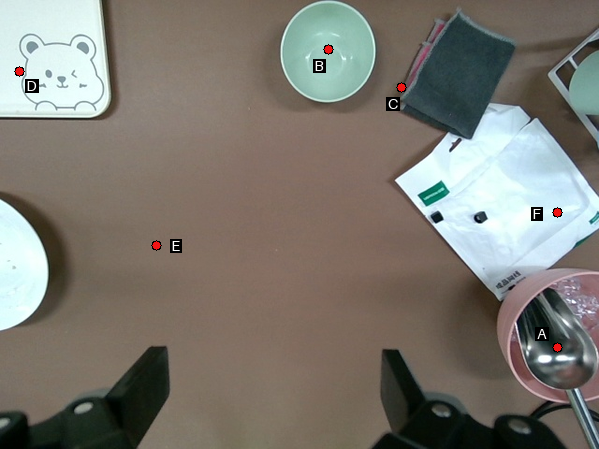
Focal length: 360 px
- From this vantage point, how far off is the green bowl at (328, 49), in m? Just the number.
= 0.490
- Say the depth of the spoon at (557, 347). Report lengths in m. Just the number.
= 0.515
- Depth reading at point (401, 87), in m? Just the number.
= 0.510
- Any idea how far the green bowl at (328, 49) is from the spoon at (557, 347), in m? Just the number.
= 0.532
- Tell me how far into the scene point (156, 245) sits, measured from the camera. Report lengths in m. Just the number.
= 0.560
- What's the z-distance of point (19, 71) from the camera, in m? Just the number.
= 0.506
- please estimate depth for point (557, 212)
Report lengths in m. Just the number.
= 0.537
